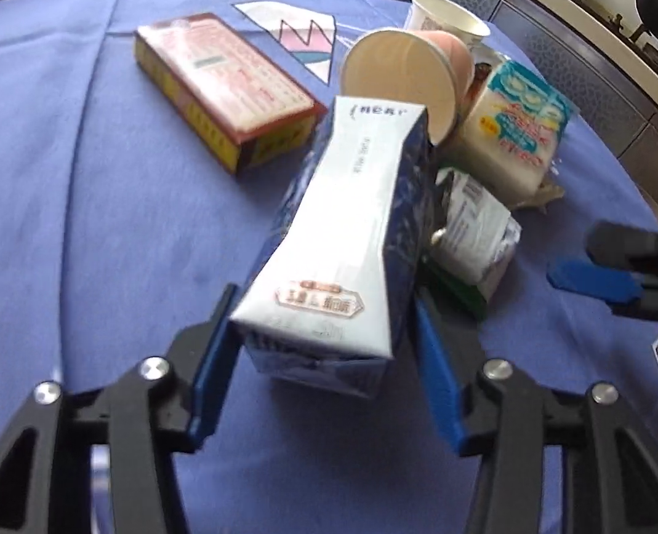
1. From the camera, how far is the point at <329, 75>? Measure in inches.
The camera is 10in from the point at <329, 75>.
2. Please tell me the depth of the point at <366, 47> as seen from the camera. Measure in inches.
That's 7in.
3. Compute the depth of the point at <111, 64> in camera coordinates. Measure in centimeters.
I'd estimate 20cm.
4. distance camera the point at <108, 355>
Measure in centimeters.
The point at <108, 355> sits about 13cm away.
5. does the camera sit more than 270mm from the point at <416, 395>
No
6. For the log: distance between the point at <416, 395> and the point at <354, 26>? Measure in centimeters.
That's roughly 30cm.
